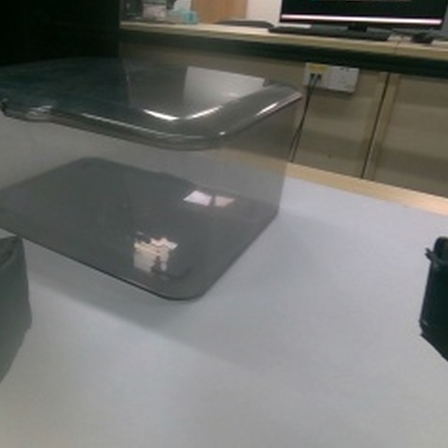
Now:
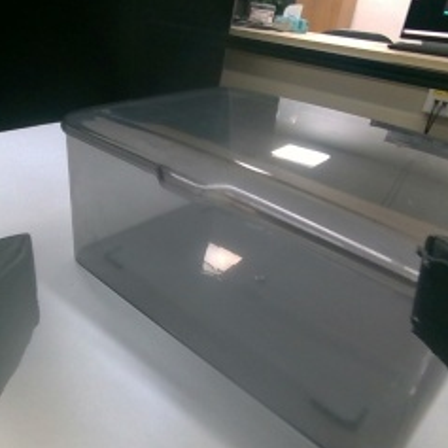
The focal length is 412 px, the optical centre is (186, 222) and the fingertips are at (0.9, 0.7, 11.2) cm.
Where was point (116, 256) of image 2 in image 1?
[1, 203]
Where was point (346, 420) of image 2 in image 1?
[177, 276]
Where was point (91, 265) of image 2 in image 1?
out of view
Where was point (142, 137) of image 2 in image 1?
out of view
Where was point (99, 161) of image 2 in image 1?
out of view
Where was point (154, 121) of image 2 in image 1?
[6, 77]
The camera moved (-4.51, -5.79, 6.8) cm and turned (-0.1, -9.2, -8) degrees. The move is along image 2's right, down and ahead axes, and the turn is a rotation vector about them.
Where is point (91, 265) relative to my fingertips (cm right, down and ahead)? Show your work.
In image 1: out of view, so can't triangulate
Estimated depth ≈ 27.5 cm
Right of the camera = (x − centre x) × depth ÷ focal length = (91 − 186) × 27.5 ÷ 412 = -6.3 cm
Down from the camera = (y − centre y) × depth ÷ focal length = (265 − 222) × 27.5 ÷ 412 = 2.9 cm
From the fingertips = (right, down, depth) − fingertips = (-6.3, 2.9, 27.5) − (0.9, 0.7, 11.2) = (-7.2, 2.2, 16.3) cm
Between the fingers? no
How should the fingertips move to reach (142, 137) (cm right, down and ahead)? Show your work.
In image 1: out of view, so can't triangulate
Estimated depth ≈ 21.6 cm
Right of the camera = (x − centre x) × depth ÷ focal length = (142 − 186) × 21.6 ÷ 412 = -2.3 cm
Down from the camera = (y − centre y) × depth ÷ focal length = (137 − 222) × 21.6 ÷ 412 = -4.5 cm
From the fingertips = (right, down, depth) − fingertips = (-2.3, -4.5, 21.6) − (0.9, 0.7, 11.2) = (-3.2, -5.2, 10.4) cm
Between the fingers? no
